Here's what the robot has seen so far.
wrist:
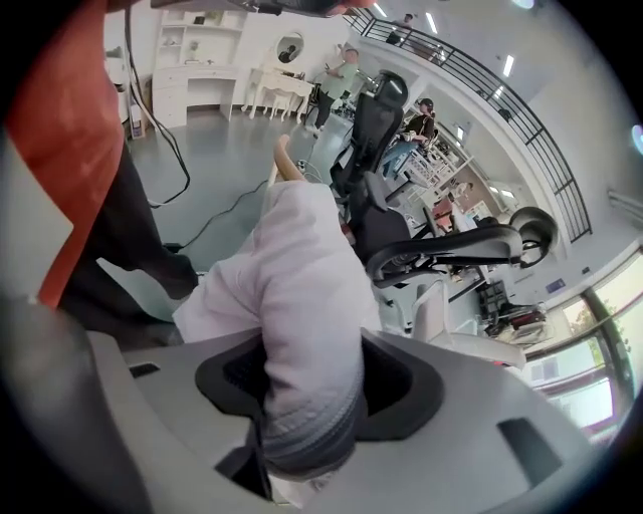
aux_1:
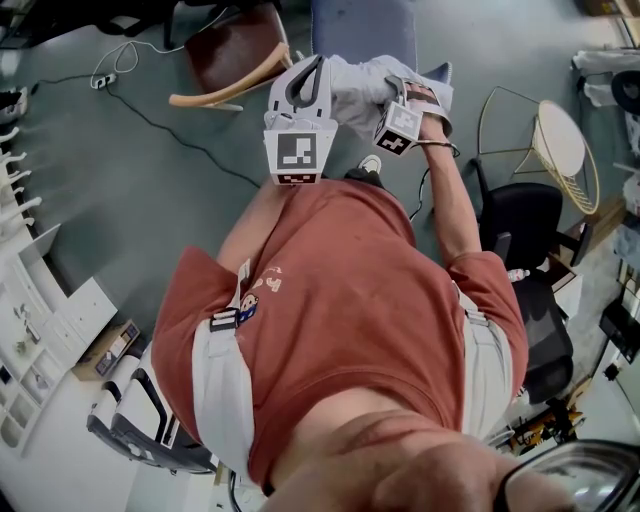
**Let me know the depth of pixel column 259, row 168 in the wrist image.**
Around 1.4 m.

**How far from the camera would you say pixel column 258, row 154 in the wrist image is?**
Around 1.5 m.

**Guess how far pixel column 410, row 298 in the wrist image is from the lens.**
Around 1.5 m.

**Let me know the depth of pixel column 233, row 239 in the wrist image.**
Around 1.0 m.

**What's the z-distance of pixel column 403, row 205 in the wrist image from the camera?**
Around 2.7 m.

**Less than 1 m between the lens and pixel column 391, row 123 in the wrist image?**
Yes.

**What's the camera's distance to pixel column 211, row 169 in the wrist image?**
Around 1.2 m.

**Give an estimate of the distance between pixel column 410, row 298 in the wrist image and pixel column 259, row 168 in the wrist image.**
Around 2.2 m.

